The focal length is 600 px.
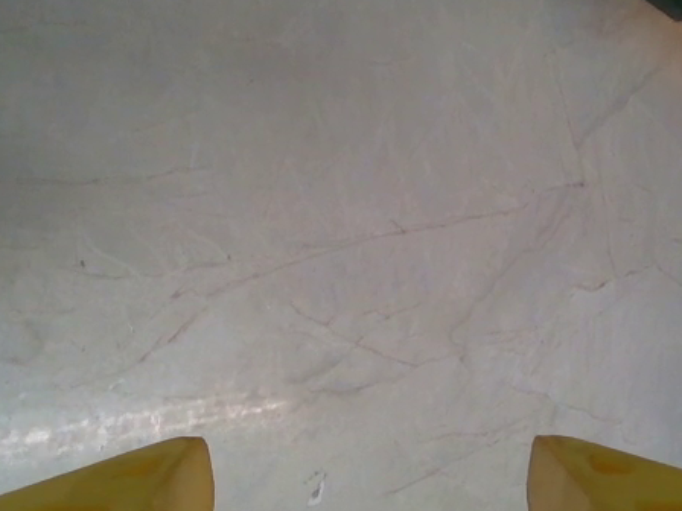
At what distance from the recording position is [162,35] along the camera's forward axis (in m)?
0.141

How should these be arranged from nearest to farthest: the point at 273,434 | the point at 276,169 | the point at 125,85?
the point at 125,85, the point at 276,169, the point at 273,434

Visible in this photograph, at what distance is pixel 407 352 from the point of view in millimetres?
209

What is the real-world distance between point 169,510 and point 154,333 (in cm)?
8.6

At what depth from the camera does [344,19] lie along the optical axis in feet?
0.546

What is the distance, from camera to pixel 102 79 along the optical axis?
0.136 meters

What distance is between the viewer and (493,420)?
0.247 meters

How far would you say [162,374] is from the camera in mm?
160

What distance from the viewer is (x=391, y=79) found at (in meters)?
0.180

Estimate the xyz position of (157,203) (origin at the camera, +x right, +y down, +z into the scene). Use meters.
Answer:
(-0.045, -0.013, 0.149)

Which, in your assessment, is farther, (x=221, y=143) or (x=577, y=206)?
(x=577, y=206)

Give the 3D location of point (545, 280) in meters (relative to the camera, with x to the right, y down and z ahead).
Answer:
(0.085, 0.010, 0.246)

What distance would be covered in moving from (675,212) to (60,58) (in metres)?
0.283

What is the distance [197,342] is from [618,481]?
0.385 feet

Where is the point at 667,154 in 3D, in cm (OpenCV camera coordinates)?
(15.7, -4.9, 27.8)

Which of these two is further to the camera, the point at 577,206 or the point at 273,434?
the point at 577,206

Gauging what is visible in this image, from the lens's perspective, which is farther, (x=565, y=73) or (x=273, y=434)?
(x=565, y=73)

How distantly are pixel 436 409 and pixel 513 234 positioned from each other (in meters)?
0.073

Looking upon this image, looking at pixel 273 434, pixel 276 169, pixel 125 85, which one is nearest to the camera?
pixel 125 85

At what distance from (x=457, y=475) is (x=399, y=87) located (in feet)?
0.511

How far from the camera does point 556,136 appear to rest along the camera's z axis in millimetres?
229

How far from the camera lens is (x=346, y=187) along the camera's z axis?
18.0 cm
